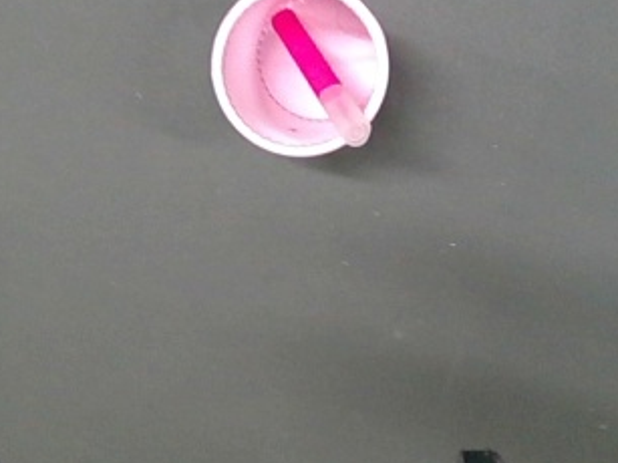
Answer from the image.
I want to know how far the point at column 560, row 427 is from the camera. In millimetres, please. 522 millimetres.
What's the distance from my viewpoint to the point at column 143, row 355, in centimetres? 54.8 centimetres.
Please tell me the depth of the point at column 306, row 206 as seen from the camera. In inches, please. 19.9 inches.
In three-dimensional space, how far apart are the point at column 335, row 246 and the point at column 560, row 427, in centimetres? 19.1 centimetres.
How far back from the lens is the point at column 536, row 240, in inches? 19.4 inches.
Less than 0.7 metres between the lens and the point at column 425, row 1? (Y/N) Y.
